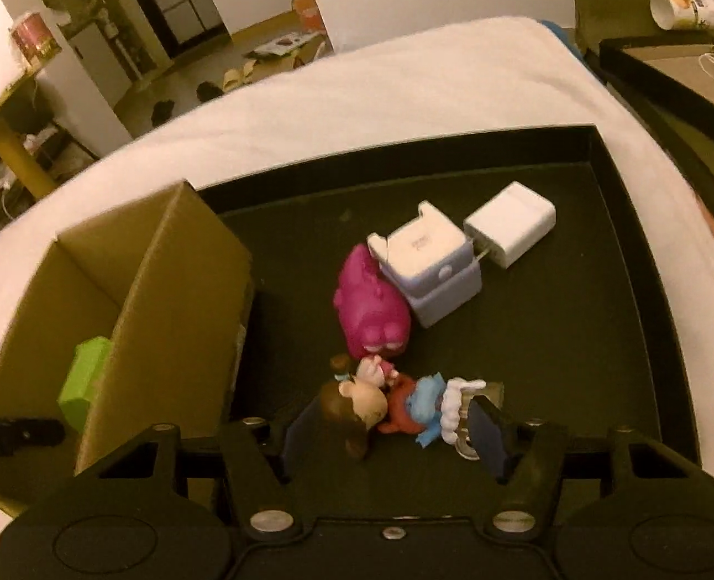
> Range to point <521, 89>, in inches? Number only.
12.9
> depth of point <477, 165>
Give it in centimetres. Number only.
28.8
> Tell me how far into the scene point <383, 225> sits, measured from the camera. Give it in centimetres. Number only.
29.0
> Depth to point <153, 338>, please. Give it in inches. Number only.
7.0
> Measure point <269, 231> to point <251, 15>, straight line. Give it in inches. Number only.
100.4
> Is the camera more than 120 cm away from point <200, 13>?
Yes
